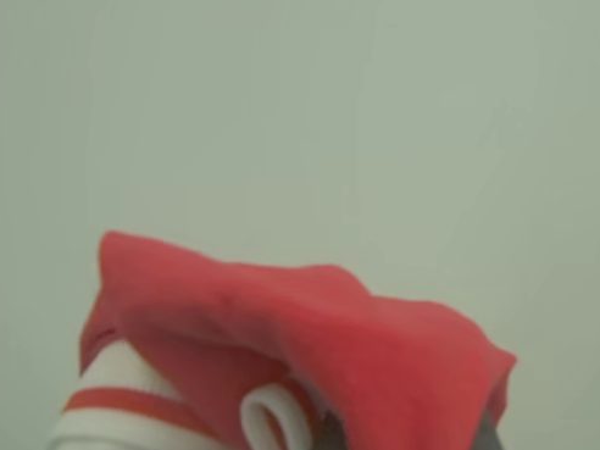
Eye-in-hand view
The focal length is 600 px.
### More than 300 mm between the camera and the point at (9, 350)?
yes

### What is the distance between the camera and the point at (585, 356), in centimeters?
61.8 cm from the camera.

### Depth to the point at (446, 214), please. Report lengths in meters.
The camera is 0.582 m from the point at (446, 214).

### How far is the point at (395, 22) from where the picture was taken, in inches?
That's 22.8 in.

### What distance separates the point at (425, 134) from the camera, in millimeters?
Somewhere near 579 mm.

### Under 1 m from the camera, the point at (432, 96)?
yes

